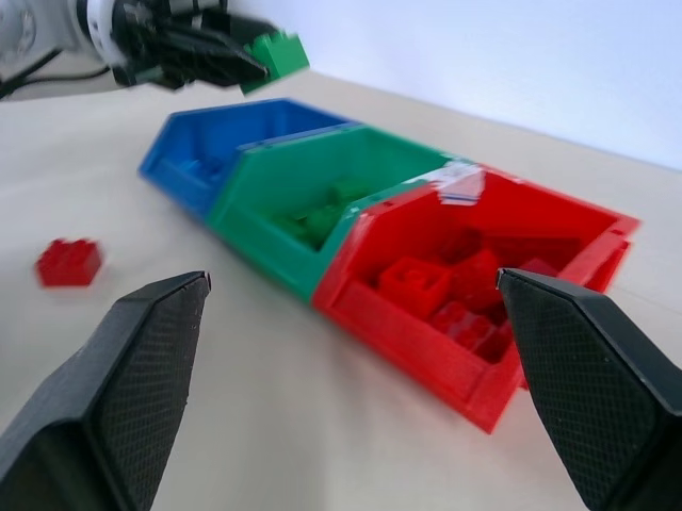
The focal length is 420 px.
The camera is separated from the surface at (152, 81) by 298 mm.
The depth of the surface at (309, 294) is 254 mm.
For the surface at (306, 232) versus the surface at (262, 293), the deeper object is the surface at (306, 232).
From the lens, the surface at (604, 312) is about 71 mm away.
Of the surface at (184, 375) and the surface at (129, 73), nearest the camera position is the surface at (184, 375).
